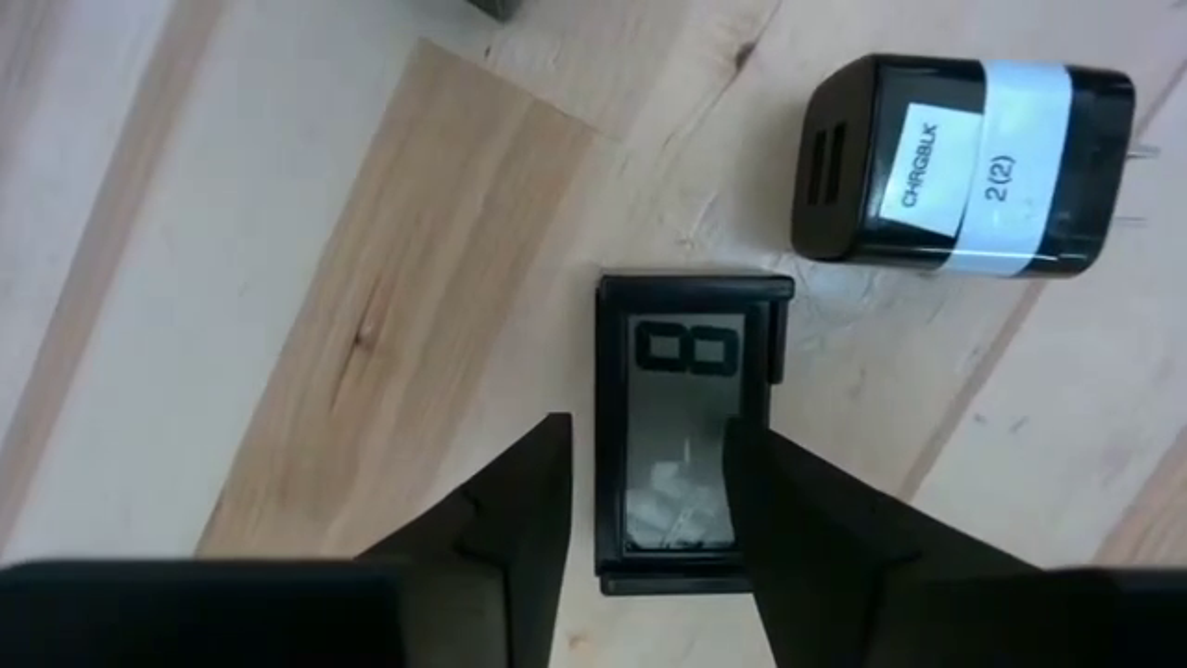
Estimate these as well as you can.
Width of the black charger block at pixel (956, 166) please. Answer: approximately 3.1 centimeters
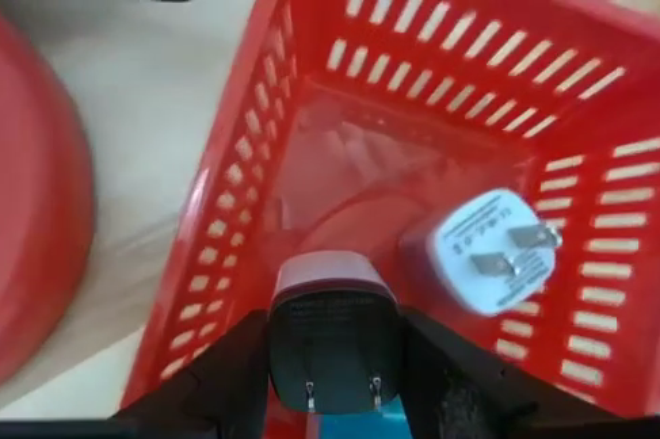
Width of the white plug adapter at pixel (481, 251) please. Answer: approximately 3.1 centimeters
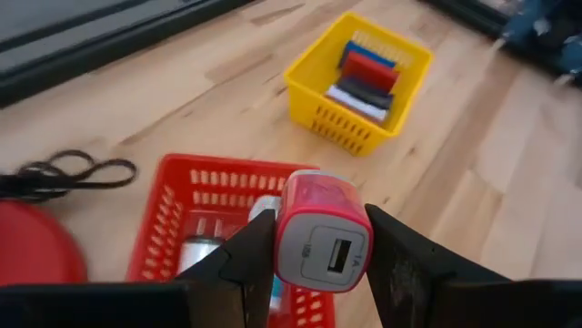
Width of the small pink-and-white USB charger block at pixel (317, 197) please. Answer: approximately 2.8 centimeters
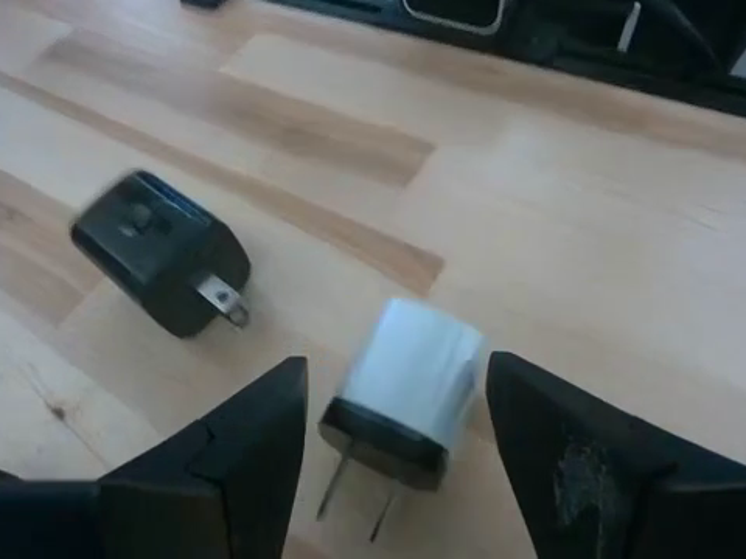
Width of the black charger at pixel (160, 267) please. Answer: approximately 3.1 centimeters
